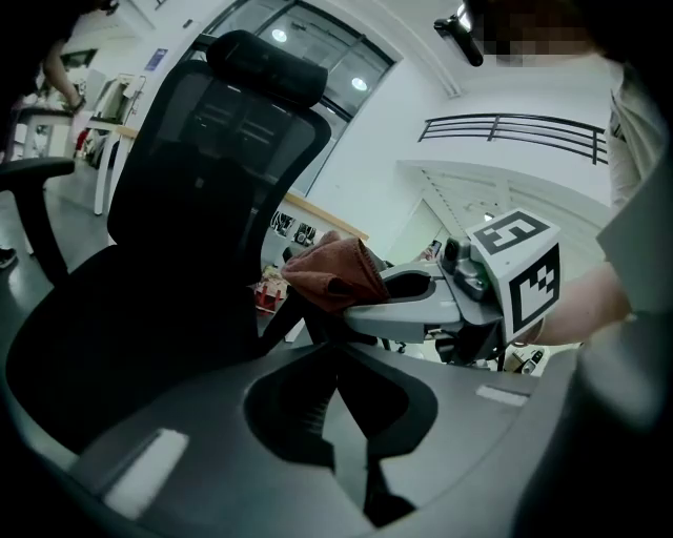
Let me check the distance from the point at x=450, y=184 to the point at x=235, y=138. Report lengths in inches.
153.4 inches
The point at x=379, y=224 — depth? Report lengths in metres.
3.393 metres
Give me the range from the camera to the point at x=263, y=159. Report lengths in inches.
13.6 inches
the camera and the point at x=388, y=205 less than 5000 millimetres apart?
Yes
